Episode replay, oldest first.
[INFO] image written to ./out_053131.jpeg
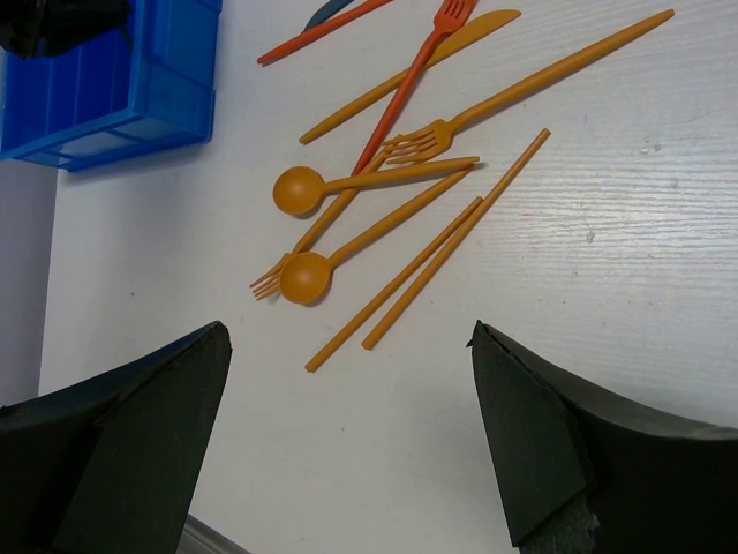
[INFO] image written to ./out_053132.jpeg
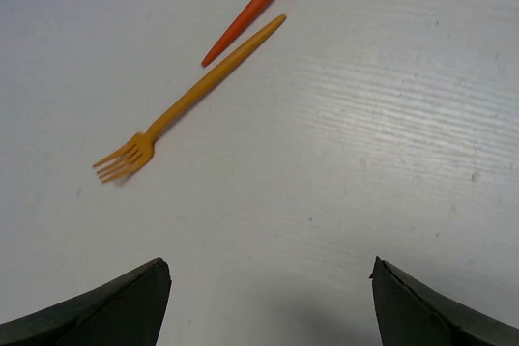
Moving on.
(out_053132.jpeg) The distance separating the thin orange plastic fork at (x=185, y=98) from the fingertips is 17.1 centimetres.
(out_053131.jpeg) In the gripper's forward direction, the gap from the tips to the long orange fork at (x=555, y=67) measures 18.3 centimetres.
